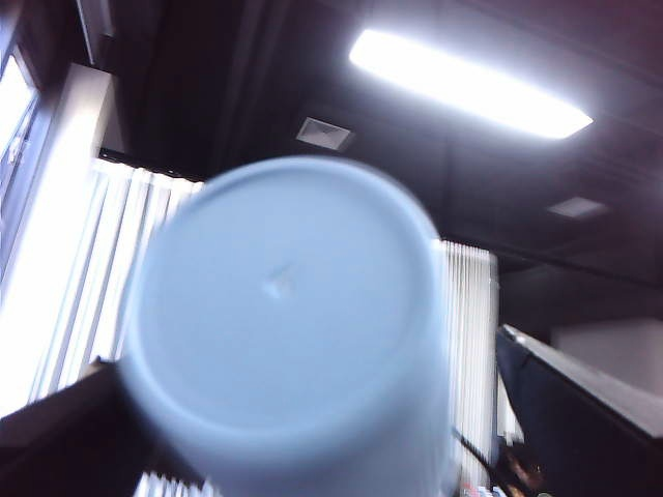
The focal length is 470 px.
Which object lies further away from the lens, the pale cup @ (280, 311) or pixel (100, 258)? pixel (100, 258)
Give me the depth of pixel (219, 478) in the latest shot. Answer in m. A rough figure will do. 0.08
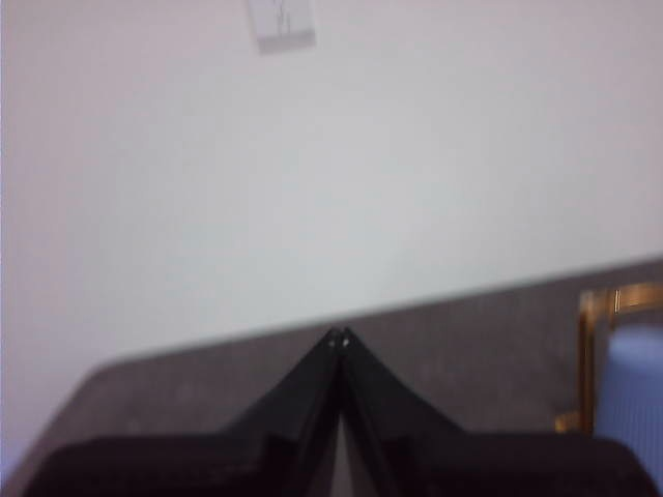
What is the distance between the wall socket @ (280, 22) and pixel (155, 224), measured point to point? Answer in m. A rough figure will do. 0.36
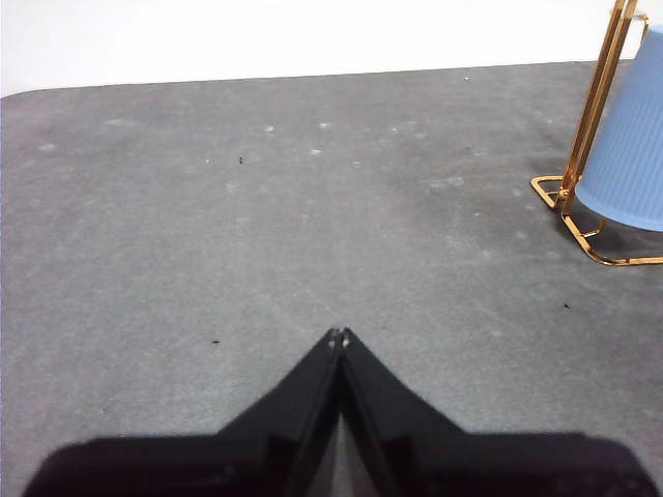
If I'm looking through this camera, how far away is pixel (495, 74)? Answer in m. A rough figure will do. 0.67
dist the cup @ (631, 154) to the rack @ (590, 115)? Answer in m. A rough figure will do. 0.07
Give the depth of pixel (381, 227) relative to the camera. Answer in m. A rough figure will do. 0.37
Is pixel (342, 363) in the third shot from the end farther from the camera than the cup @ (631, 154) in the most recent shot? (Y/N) N
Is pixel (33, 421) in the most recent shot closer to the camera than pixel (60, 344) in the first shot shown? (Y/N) Y
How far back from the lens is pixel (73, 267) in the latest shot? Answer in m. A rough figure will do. 0.34
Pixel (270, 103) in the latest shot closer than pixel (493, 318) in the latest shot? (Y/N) N
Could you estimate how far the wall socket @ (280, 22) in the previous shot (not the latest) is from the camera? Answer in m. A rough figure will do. 0.67
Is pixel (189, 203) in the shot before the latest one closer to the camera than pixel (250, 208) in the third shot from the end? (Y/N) N
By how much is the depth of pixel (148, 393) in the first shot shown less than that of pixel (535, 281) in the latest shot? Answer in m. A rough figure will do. 0.24
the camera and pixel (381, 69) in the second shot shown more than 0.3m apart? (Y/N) Y
